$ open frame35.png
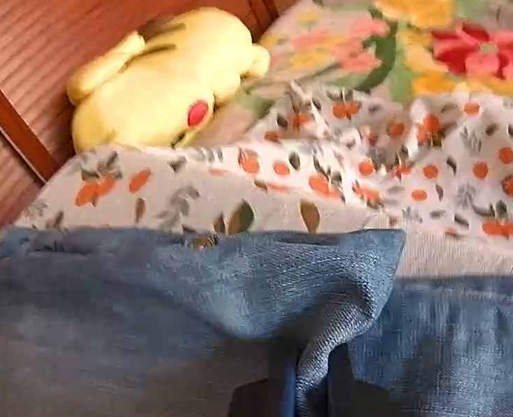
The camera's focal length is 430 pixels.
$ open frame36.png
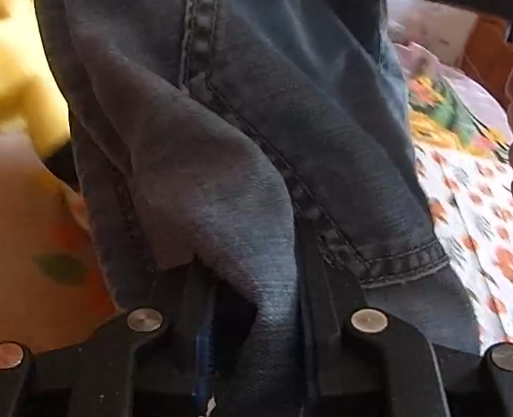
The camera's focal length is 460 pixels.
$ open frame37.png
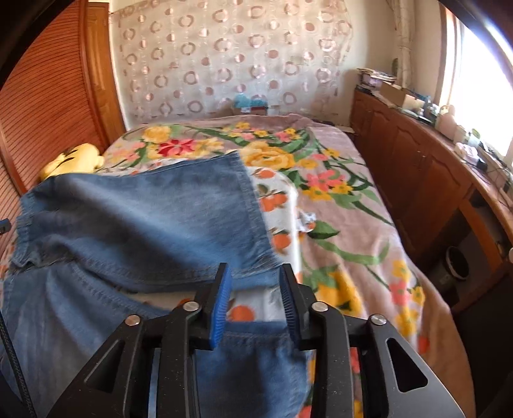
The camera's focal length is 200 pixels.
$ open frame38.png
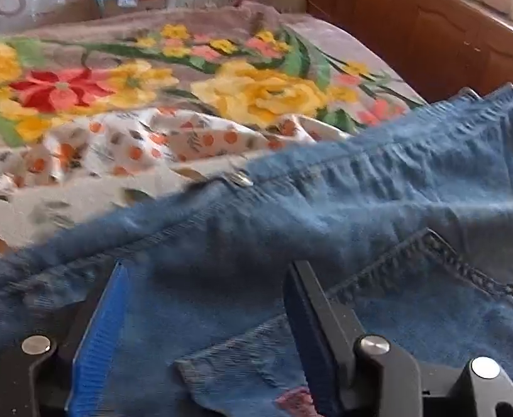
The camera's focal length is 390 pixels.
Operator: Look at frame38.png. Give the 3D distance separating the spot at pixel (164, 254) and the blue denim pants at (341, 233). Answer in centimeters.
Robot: 7.3 cm
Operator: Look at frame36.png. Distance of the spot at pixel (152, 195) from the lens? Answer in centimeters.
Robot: 11.0 cm
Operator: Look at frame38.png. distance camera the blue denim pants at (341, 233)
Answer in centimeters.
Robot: 16.0 cm
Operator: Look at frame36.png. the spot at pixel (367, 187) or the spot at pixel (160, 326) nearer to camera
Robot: the spot at pixel (160, 326)
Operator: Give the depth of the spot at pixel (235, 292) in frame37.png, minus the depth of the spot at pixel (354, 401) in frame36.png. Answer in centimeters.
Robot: 9.0 cm
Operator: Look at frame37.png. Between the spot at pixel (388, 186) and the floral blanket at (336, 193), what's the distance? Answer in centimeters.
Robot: 83.4 cm
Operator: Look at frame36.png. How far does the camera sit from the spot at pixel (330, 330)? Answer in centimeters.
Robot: 8.7 cm
